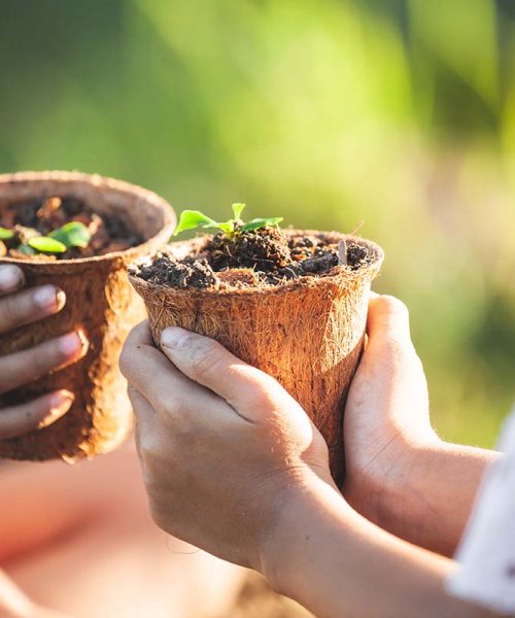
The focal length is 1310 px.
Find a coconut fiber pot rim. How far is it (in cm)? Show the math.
Pixel: (281, 288)
Edges: (131, 280), (382, 262)
Size in the image = sqrt((382 - 131)**2 + (280 - 262)**2) = 252 px
Actual size ~ 9.0 cm
Depth = focal length * actual size / size in the image = 1310 * 9.0 / 252 = 46.8 cm
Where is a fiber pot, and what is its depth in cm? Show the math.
Pixel: (282, 331)
Edges: (130, 275), (358, 359)
Size in the image = sqrt((358 - 130)**2 + (359 - 275)**2) = 243 px
Actual size ~ 8.7 cm
Depth = focal length * actual size / size in the image = 1310 * 8.7 / 243 = 46.9 cm
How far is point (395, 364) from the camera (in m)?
0.495
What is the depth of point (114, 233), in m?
0.627
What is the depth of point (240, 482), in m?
0.441
